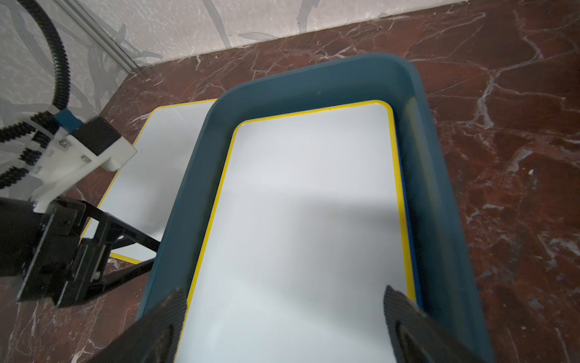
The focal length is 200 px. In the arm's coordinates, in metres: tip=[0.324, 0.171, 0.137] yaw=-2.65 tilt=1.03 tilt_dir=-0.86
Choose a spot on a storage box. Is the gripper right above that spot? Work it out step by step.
Storage box: at (313, 74)
Going straight down, the gripper lands at: (323, 304)
Offset right in the picture ~ 0.016 m (measured in the arm's xy plane; from this camera angle, the point appears left of the landing spot)
Offset up in the picture ~ 0.229 m
Picture right, in the arm's axes = (cos(yaw), sin(yaw)) = (cos(-2.65), sin(-2.65)) = (-0.882, -0.472)
Picture up, in the arm's axes = (-sin(yaw), cos(yaw)) = (0.472, -0.882)
Move = offset right * picture right + offset up * picture up = 0.016 * (-0.882, -0.472) + 0.229 * (0.472, -0.882) = (0.094, -0.210) m
Target = tip + move = (0.324, 0.171) + (0.094, -0.210) = (0.418, -0.039) m
Distance to move = sqrt(0.094**2 + (-0.210)**2) = 0.230 m
Lined up (within 0.02 m)? 0.230 >= 0.02, so no
